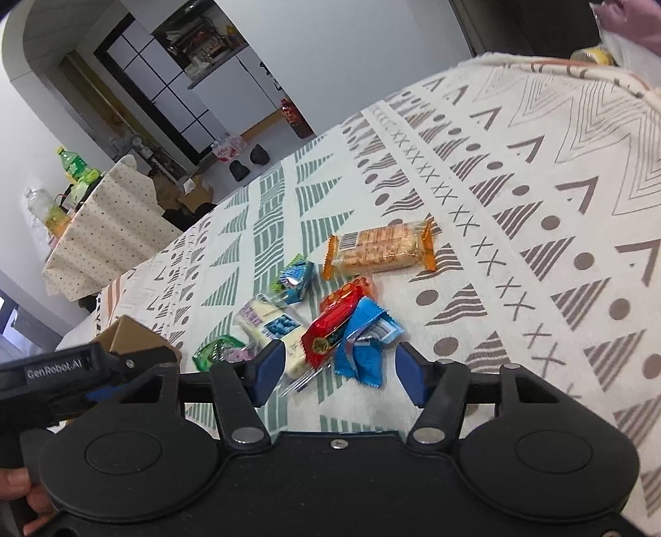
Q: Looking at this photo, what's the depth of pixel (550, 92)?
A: 24.0 cm.
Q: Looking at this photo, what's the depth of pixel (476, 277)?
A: 21.5 cm.
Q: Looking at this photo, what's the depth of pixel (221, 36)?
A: 203.7 cm.
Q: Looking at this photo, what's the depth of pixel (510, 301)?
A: 18.8 cm.
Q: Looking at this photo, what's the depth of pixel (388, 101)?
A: 46.2 cm.
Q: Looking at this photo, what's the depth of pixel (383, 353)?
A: 21.8 cm.
